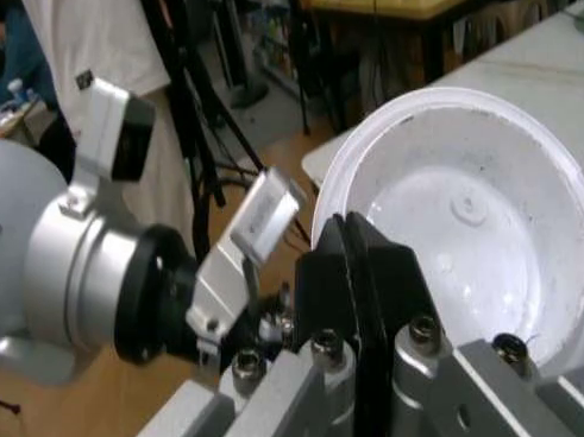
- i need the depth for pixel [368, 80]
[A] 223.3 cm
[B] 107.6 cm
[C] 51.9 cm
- A
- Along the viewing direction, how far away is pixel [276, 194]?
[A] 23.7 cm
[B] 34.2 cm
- A
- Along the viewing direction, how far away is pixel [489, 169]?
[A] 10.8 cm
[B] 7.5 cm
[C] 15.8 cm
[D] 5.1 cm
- C
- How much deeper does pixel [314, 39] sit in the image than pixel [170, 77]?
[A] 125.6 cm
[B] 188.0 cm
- A
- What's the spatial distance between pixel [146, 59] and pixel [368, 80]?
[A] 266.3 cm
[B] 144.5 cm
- B
